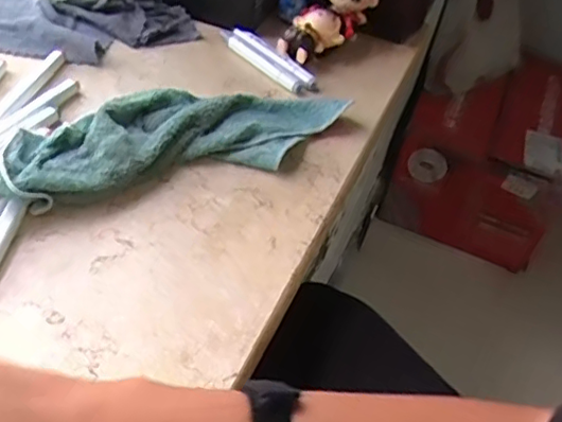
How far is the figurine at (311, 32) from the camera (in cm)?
75.9
